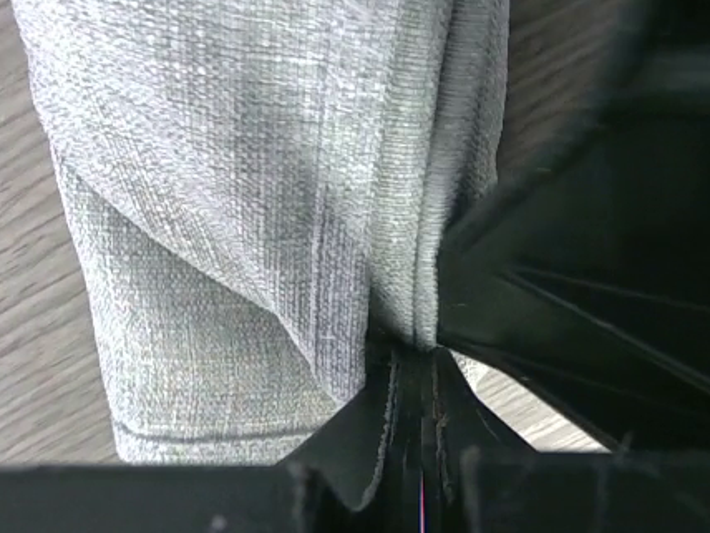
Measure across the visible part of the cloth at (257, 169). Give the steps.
Actual size ≈ 7.9 cm
Edge pixels: (57, 169), (493, 169)
Apparent size = 493 - 57 = 436 px
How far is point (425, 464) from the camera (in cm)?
8.2
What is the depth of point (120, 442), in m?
0.134
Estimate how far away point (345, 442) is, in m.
0.087
